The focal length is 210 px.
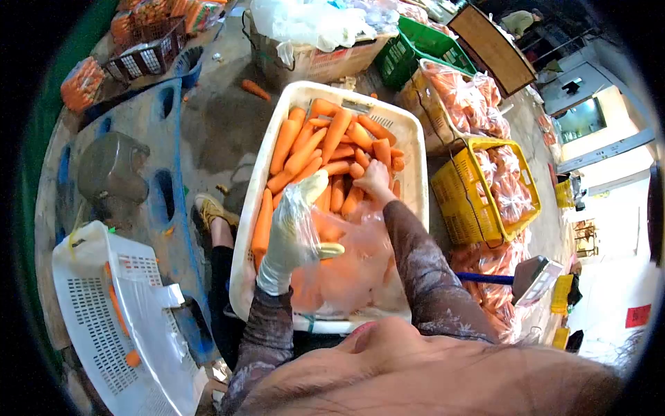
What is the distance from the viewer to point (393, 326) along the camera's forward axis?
0.088 m

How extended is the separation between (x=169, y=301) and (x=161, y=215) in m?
0.289

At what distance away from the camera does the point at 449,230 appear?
0.950 meters

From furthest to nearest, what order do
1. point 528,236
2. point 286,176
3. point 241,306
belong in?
point 528,236
point 286,176
point 241,306

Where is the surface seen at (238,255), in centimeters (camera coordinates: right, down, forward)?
(-19.7, 9.9, 40.9)

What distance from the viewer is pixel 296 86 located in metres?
0.559

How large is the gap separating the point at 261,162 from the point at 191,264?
0.404 meters

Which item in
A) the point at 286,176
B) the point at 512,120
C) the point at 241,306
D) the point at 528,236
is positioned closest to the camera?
the point at 241,306

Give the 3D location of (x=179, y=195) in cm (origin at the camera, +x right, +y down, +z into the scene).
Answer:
(-52.7, -4.6, 59.4)

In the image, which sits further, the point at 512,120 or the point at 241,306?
the point at 512,120

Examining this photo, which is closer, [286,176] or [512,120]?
[286,176]

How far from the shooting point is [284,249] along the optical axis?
28.5 centimetres

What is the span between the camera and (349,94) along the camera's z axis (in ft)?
2.024

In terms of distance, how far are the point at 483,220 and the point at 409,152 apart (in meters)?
0.439

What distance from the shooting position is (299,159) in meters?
0.590

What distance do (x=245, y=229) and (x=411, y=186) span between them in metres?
0.495

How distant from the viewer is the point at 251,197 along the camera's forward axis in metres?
0.453

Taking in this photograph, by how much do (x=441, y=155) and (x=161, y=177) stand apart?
116.2 cm

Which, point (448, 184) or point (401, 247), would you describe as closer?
point (401, 247)

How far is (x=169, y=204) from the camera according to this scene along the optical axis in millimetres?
573

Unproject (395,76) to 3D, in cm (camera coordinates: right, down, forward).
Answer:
(34.9, -74.9, 101.0)

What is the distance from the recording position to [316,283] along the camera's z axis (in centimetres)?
42.9

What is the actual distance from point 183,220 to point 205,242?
0.542 feet
